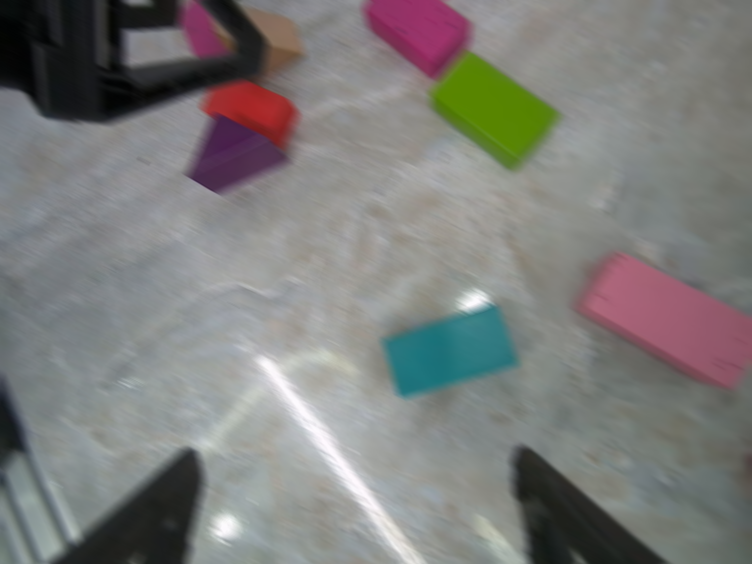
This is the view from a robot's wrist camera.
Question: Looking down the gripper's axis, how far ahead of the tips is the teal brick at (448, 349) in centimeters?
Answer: 6.8

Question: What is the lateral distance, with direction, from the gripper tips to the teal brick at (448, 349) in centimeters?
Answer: right by 4.3

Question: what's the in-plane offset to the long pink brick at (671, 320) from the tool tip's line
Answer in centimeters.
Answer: right by 13.7; up by 1.1

